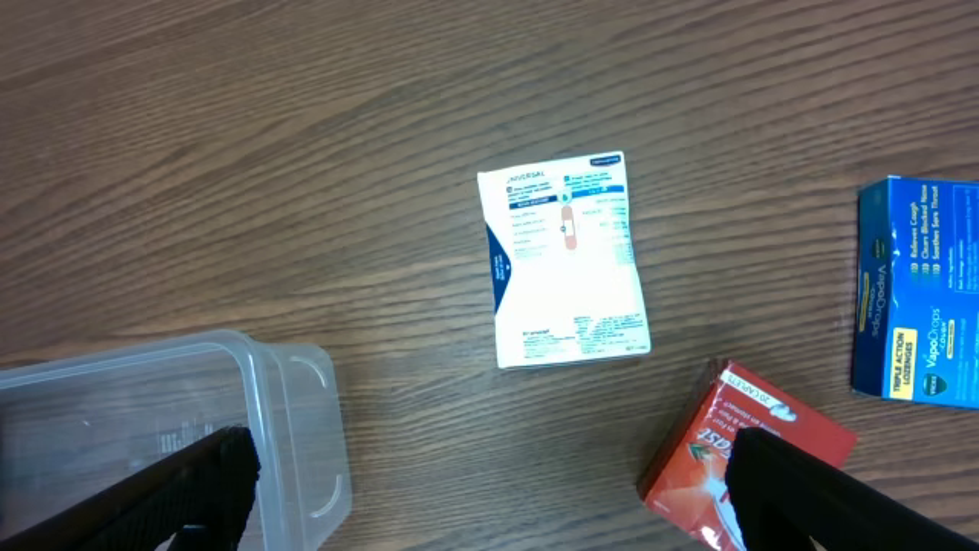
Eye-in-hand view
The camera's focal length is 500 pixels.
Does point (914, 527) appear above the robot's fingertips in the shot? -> No.
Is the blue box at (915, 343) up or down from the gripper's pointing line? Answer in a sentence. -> The gripper should go down.
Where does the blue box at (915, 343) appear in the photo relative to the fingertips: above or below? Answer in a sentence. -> In the photo, the blue box at (915, 343) is above the fingertips.
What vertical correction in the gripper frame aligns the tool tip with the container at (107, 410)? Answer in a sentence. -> Move the gripper 15.7 cm down.
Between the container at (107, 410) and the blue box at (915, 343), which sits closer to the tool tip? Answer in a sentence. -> The blue box is the nearer one.
